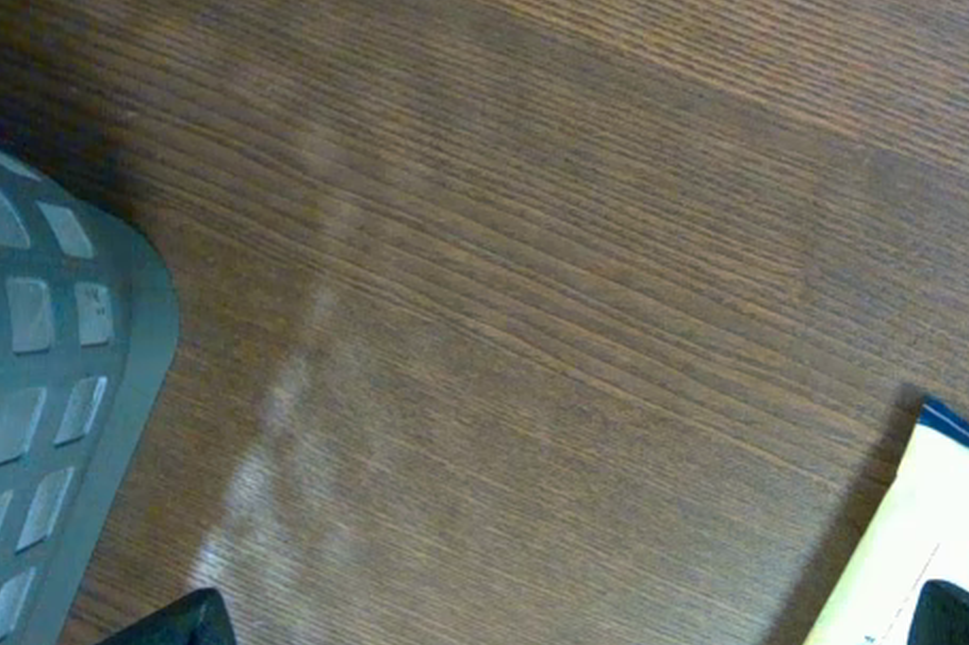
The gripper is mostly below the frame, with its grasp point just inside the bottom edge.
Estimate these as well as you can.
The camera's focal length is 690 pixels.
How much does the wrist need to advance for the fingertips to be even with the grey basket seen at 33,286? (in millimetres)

Something like 97 millimetres.

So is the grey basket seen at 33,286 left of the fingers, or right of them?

Easy: left.

